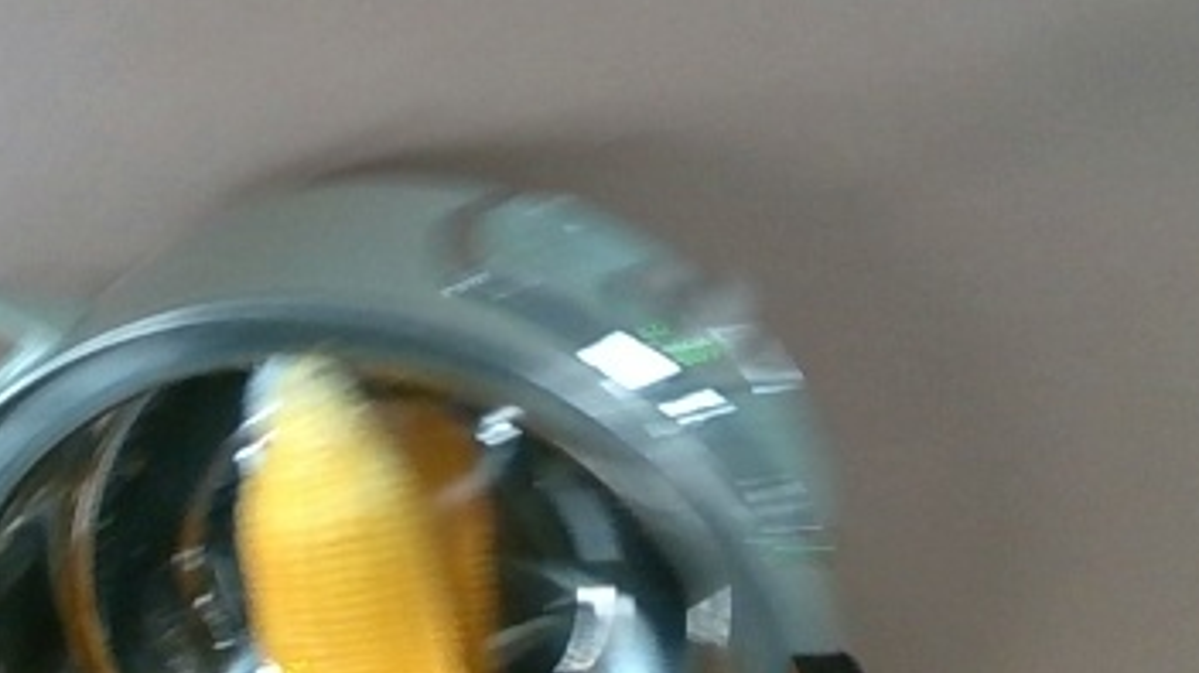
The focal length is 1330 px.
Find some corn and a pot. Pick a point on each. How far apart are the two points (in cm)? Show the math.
Corn: at (367, 620), depth: about 32.2 cm
Pot: at (93, 394), depth: about 30.1 cm
Difference in the image plane: about 8.4 cm
Depth difference = 32.2 - 30.1 = 2.1 cm
Total distance = sqrt(difference in the image plane^2 + depth difference^2) = sqrt(8.4^2 + 2.1^2) = 8.7 cm
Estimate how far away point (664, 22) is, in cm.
39.7
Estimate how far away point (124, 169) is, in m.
0.425
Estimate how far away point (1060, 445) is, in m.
0.410
